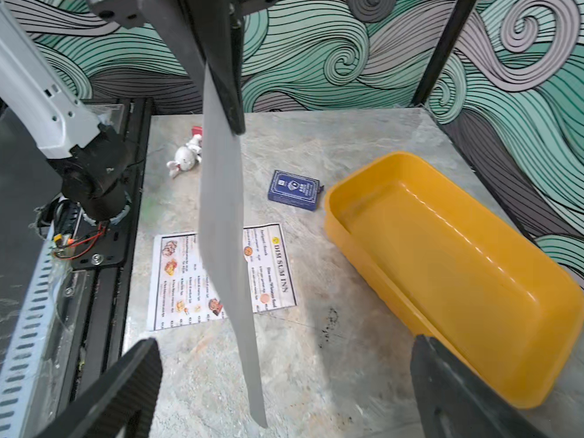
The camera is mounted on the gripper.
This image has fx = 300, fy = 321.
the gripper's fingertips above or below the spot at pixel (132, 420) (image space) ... above
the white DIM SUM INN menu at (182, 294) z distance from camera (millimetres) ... 433
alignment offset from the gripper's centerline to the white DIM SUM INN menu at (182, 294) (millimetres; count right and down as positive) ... -145, 237
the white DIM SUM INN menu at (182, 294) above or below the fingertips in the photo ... above
